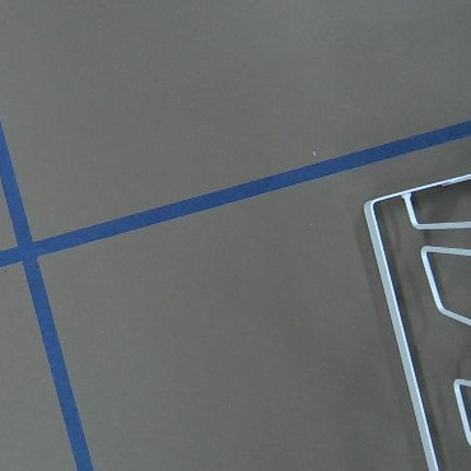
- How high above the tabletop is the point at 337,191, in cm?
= 0.0
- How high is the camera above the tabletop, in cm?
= 39.1
